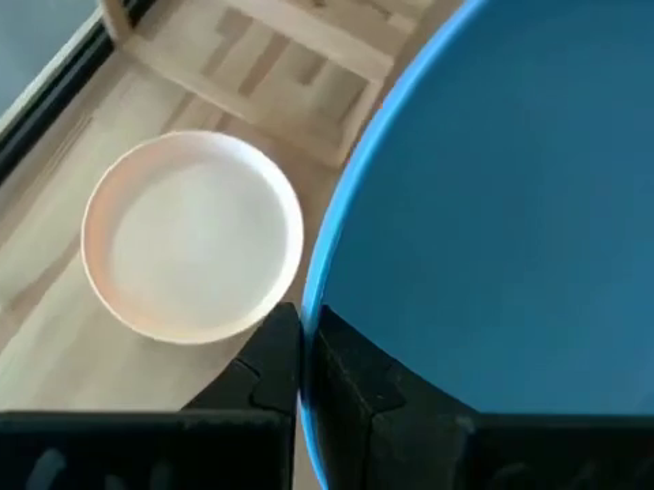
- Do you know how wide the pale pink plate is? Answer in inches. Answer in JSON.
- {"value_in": 7.4}
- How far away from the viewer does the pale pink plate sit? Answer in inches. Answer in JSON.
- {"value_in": 15.4}
